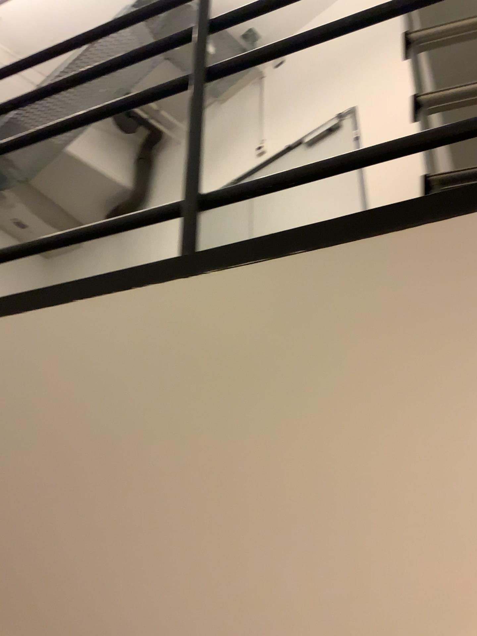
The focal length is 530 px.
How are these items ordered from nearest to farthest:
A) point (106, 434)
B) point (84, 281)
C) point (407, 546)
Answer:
point (407, 546) < point (106, 434) < point (84, 281)

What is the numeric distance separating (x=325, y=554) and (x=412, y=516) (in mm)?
112

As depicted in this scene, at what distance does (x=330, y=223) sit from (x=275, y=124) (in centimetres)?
368

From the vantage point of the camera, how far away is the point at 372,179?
10.9ft

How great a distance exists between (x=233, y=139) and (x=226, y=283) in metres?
4.03

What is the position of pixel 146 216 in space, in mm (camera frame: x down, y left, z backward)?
(-198, 189, -1102)

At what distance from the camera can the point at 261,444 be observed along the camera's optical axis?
73cm

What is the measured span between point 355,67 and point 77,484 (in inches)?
147

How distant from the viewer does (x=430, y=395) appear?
671 mm

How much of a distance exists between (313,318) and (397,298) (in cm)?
12

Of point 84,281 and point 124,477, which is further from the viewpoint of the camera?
point 84,281

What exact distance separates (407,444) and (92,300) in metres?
0.61

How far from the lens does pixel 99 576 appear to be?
0.73 meters

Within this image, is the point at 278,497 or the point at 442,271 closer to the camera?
the point at 278,497

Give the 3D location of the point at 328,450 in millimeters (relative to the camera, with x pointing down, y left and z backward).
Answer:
(179, -117, -687)

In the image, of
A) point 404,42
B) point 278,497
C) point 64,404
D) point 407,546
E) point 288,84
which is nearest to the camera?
point 407,546

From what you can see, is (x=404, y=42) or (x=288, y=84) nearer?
(x=404, y=42)

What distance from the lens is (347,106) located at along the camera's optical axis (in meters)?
3.73

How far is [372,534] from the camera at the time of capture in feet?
2.04

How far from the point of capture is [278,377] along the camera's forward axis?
0.76 m

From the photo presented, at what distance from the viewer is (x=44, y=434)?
88cm

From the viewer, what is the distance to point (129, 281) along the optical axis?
98 centimetres

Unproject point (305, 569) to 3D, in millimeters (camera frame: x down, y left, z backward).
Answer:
(307, -81, -633)
